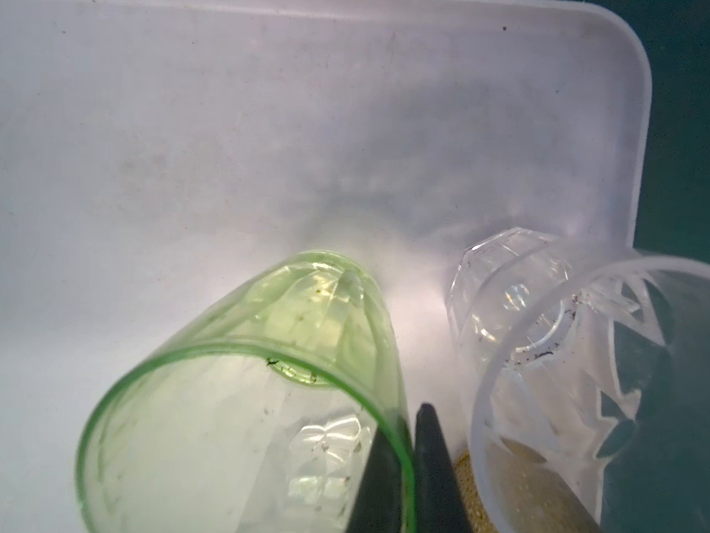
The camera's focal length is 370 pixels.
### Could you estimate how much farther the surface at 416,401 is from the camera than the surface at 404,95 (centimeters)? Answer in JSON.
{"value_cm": 3.5}

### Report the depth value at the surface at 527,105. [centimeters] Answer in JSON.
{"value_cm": 15.3}

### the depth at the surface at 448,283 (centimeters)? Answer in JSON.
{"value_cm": 17.6}

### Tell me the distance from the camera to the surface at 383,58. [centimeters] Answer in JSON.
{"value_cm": 15.3}

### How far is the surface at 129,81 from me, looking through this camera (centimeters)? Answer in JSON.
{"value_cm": 16.5}

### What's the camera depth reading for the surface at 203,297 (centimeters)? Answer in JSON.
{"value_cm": 18.6}

